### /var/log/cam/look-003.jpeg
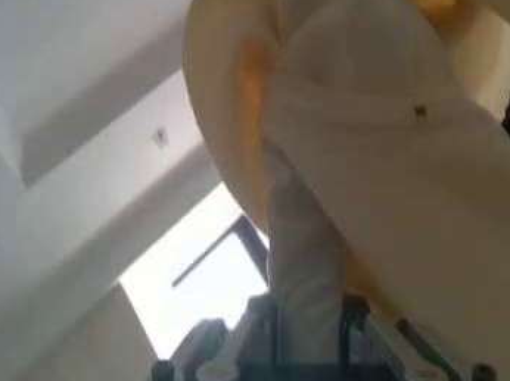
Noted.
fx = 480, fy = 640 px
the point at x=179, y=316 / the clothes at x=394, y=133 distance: 4.36 meters
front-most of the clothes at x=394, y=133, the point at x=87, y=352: The clothes at x=394, y=133
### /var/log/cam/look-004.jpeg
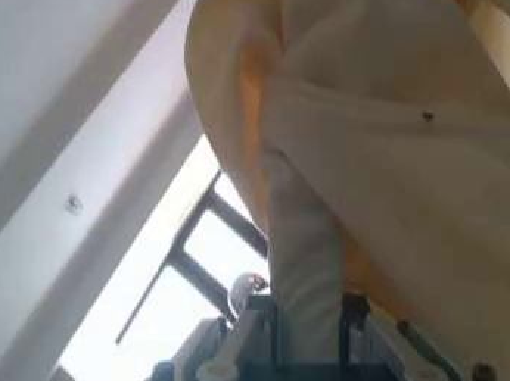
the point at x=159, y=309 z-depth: 4.63 meters
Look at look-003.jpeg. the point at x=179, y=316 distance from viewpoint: 4.39 meters
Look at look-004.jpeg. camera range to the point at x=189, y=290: 4.73 meters
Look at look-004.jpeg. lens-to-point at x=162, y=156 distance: 3.69 meters
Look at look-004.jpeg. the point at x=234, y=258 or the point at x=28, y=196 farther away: The point at x=234, y=258
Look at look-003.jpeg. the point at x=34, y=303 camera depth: 3.24 meters
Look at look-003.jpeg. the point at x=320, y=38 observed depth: 0.18 meters
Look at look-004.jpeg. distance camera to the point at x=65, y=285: 3.27 meters
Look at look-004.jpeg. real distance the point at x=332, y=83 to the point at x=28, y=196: 2.59 meters
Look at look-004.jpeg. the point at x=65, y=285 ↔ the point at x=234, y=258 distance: 1.91 meters
